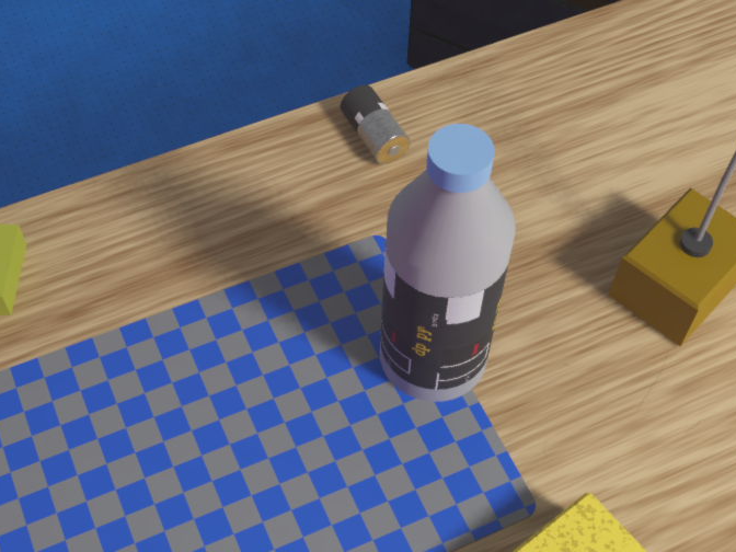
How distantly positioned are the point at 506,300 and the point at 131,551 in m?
0.265

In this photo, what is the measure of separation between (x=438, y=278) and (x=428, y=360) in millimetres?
81

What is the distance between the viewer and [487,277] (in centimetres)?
55.7

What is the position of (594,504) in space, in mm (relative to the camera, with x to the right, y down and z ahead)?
(116, 117, 587)

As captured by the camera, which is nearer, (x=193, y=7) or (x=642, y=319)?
(x=642, y=319)

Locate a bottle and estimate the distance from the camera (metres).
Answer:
(445,268), 0.544 metres

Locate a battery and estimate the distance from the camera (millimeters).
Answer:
(375,124), 739 millimeters

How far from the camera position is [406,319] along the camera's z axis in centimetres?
59.3

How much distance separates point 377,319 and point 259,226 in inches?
4.02

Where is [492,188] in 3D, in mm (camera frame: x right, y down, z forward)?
(59, -41, 539)

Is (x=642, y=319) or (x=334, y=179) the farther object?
(x=334, y=179)

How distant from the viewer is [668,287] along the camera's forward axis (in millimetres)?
652

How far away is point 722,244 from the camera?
2.189 ft

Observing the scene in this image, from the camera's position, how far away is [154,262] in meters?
0.707

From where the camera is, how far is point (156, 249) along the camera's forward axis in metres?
0.712

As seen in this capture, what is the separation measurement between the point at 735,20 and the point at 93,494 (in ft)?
1.834

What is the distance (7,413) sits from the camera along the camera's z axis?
646 millimetres

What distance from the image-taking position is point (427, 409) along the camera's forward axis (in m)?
0.653
